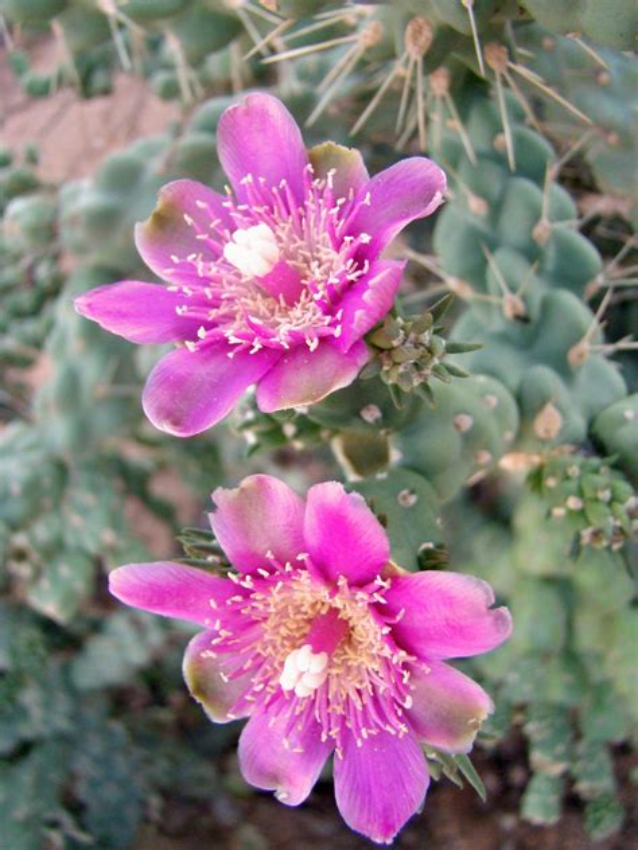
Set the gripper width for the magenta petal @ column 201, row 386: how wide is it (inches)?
~0.5 inches.
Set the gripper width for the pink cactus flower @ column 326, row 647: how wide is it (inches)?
~2.2 inches.
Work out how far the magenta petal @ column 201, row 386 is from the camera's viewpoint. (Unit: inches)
~10.9 inches.
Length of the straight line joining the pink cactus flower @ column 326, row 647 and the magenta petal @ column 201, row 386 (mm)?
~48 millimetres.
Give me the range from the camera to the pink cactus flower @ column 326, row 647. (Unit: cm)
~27.2 centimetres.
